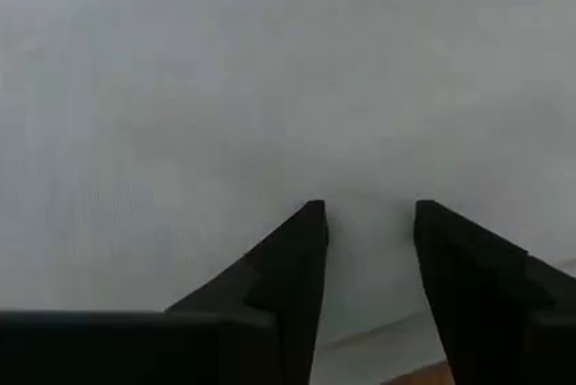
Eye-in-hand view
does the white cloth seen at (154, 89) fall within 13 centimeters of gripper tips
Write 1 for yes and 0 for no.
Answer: 1
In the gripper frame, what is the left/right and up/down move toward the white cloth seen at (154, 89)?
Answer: left by 5.7 centimeters, then up by 3.0 centimeters
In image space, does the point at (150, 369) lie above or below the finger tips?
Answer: below
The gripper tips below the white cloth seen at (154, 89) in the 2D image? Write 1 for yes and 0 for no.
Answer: 1
